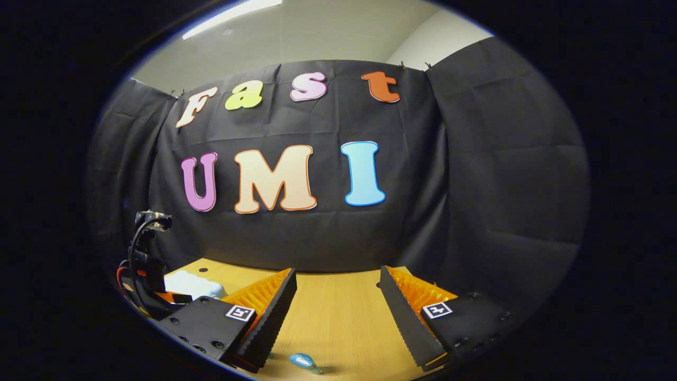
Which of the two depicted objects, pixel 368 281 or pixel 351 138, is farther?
pixel 351 138

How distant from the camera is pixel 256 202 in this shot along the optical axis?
666mm

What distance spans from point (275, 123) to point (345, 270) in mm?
845

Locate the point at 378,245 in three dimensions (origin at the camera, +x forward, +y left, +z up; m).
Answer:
(0.718, -0.186, -0.258)

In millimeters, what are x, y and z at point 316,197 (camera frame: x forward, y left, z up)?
(702, 92, -10)

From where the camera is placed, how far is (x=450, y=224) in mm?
716

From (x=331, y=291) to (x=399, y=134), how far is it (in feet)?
2.698

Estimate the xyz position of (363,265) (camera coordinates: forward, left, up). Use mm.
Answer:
(721, -118, -370)

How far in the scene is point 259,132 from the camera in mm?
675

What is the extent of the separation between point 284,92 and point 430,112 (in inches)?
30.84

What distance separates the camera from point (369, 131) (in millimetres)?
720

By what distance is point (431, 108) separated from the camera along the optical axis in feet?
2.307

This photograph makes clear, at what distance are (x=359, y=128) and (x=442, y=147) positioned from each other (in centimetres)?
43.9

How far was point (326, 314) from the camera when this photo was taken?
0.413m

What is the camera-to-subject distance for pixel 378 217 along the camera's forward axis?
27.76 inches

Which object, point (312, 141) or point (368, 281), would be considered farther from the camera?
point (312, 141)

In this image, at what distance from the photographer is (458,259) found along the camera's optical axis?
2.105ft

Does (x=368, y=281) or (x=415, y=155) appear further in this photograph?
(x=415, y=155)

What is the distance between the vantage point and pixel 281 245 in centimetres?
69.0

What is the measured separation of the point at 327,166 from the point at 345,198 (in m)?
0.170

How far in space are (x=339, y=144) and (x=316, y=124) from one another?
157 mm
